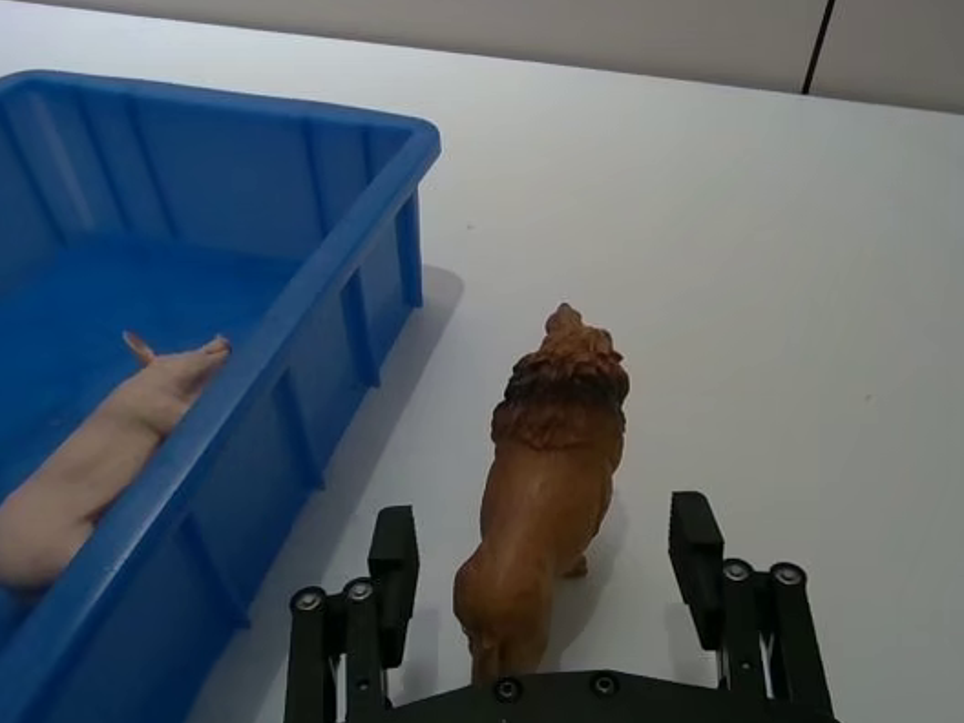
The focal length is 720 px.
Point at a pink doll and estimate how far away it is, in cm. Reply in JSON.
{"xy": [99, 448], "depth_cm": 19.2}
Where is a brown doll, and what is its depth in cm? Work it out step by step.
Position in the image: (543, 448)
Edges: (486, 485), (607, 513)
Apparent size = sqrt((607 - 486)^2 + (513 - 485)^2) = 124 px
Physical size: about 3.0 cm
Distance from the camera = focal length * physical size / apparent size = 720 * 3.0 / 124 = 17.4 cm
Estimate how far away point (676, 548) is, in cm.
16.7
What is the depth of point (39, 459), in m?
0.228
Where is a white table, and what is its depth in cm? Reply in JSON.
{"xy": [890, 265], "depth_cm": 33.3}
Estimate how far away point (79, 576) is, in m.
0.124
